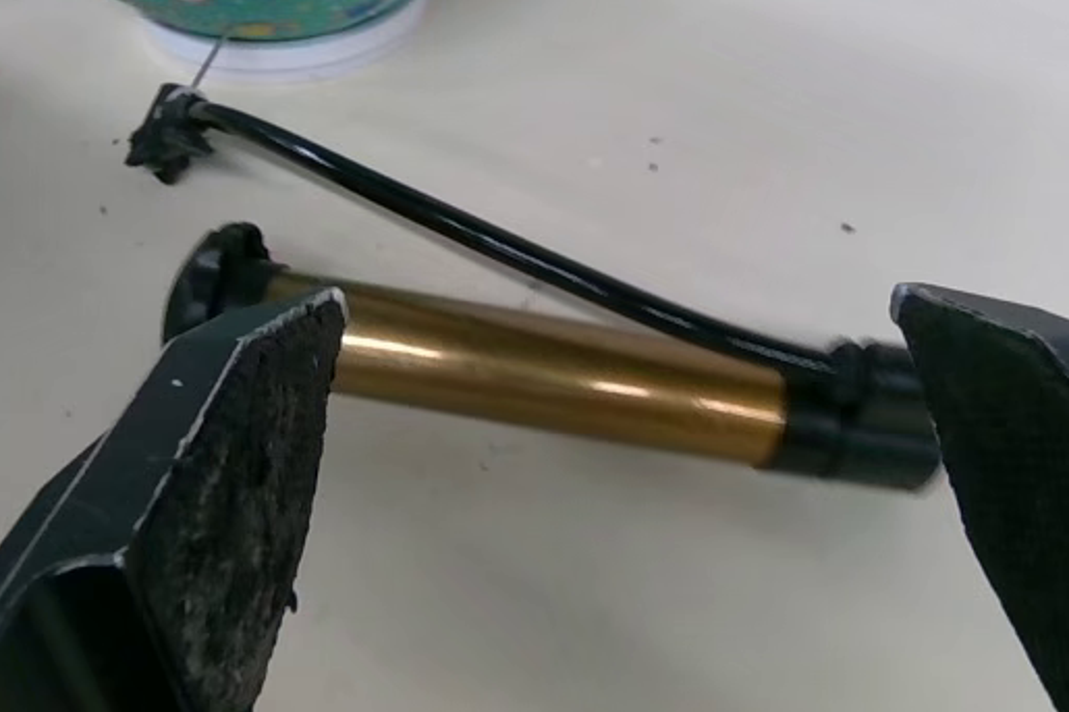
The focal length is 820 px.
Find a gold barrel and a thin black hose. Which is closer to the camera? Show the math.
Gold barrel: at (428, 351), depth ≈ 19.0 cm
Thin black hose: at (507, 248), depth ≈ 22.8 cm
Depths: 19.0 < 22.8
Closer to the camera: gold barrel
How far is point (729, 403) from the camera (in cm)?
18.7
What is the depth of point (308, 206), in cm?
25.7
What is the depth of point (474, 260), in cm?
24.1
